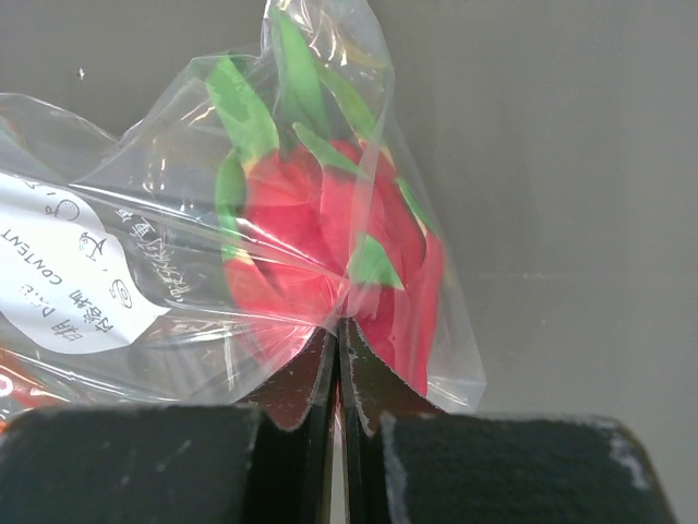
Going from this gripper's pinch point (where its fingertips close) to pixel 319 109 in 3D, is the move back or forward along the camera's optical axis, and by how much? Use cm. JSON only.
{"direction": "forward", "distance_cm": 7.3}

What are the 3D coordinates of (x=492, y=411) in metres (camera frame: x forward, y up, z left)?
(0.237, -0.081, -0.080)

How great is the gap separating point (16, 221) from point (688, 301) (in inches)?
14.51

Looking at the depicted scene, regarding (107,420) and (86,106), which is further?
(86,106)

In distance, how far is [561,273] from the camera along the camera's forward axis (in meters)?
0.226

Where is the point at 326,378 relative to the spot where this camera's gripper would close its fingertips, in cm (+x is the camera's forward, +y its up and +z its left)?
(-5.3, -0.5, 0.1)

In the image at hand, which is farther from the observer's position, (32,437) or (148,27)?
(148,27)

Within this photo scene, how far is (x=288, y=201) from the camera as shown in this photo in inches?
7.89

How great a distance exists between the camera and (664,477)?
8.84 inches

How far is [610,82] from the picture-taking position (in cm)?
21.5

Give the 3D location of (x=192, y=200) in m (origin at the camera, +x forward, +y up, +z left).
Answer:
(0.254, 0.039, 0.093)

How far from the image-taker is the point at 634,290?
22.1 cm

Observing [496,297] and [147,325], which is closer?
[496,297]

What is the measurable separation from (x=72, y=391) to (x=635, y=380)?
0.341 m

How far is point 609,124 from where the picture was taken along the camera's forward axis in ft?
0.711

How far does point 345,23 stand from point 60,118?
0.189 meters

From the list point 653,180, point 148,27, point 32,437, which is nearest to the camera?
point 32,437

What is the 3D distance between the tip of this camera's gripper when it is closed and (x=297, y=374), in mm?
54

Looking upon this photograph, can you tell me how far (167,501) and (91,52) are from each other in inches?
12.34

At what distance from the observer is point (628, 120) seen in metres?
0.215

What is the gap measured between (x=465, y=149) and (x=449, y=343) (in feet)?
0.350

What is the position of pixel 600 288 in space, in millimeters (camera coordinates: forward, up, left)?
(223, -12, -132)

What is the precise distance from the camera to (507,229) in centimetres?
22.9

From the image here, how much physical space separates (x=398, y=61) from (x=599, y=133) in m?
0.111

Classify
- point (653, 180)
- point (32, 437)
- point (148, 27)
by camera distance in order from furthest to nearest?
point (148, 27), point (653, 180), point (32, 437)

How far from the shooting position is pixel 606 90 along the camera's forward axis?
21.6 centimetres

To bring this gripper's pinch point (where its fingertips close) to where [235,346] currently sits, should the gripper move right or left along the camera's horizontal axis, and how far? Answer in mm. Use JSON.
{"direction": "left", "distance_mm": 64}
